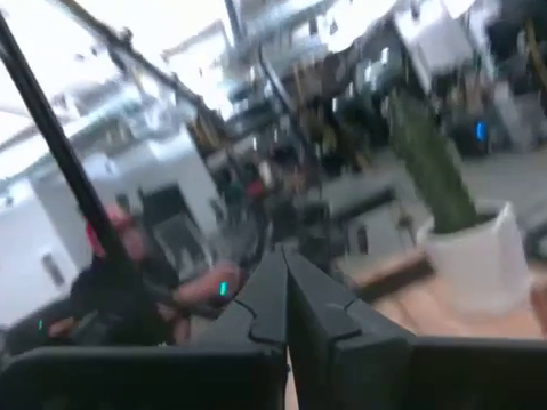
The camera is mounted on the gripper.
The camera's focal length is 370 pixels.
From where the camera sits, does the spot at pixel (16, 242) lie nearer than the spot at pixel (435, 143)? No.
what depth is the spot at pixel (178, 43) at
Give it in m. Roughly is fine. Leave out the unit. 3.8
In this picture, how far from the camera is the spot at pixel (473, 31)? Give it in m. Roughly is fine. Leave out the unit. 4.1
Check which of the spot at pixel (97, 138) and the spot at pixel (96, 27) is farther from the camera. spot at pixel (97, 138)
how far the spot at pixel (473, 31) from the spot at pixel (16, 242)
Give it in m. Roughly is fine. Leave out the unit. 5.2
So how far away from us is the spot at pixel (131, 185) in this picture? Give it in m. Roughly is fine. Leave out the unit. 4.1
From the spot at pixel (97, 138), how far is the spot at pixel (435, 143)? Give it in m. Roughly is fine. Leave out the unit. 4.1
